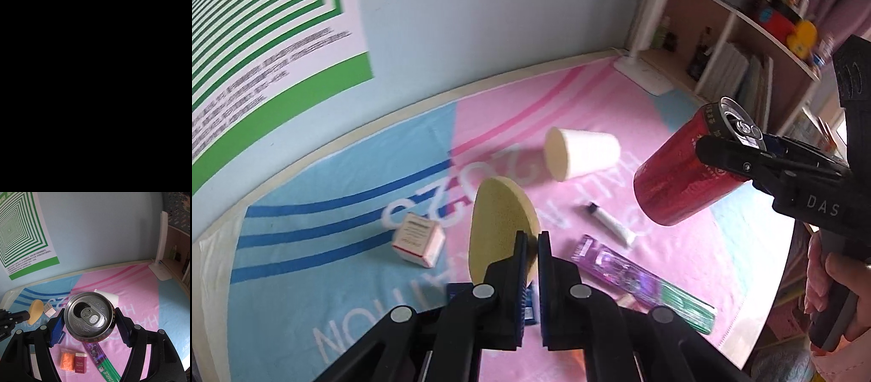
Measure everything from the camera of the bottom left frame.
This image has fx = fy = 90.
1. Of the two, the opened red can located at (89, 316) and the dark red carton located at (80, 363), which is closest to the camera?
the opened red can
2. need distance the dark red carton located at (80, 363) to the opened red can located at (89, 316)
21.2 cm
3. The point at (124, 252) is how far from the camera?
49.9 cm
